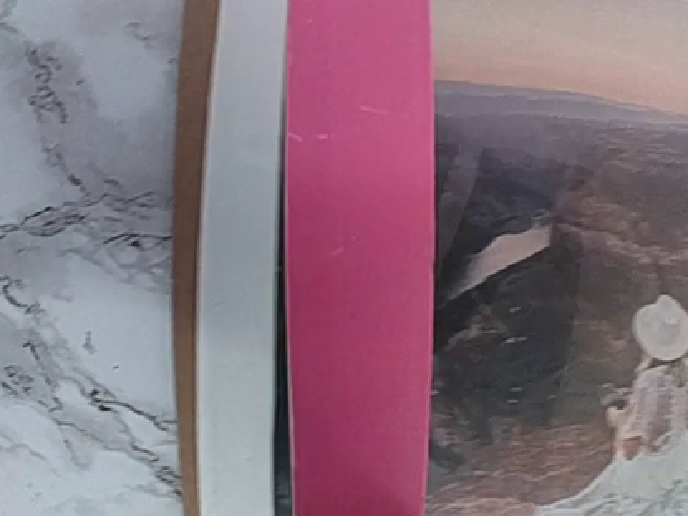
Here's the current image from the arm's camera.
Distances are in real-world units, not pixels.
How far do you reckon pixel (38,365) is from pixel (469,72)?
18.9 centimetres
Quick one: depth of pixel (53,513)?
17.9 centimetres
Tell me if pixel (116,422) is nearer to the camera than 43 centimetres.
yep
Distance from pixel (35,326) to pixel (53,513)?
7.2 centimetres
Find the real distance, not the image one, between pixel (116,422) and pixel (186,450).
2.8 centimetres
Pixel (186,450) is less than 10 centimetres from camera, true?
nope
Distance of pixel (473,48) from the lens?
18.7 centimetres
